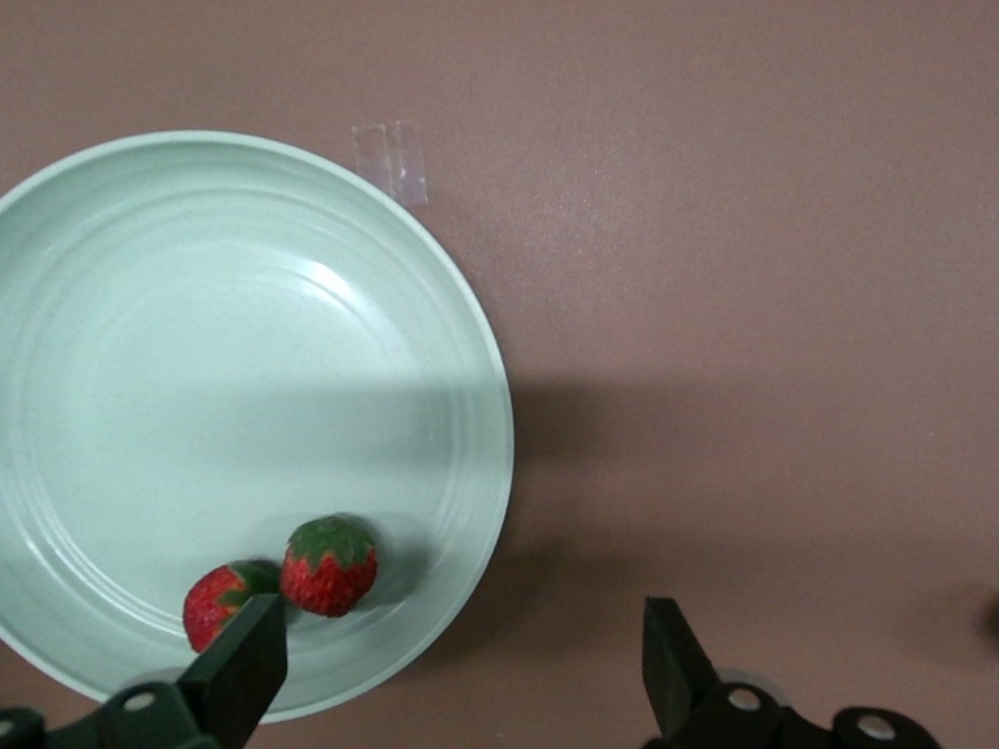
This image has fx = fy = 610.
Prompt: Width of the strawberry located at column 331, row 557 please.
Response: 0.031 metres

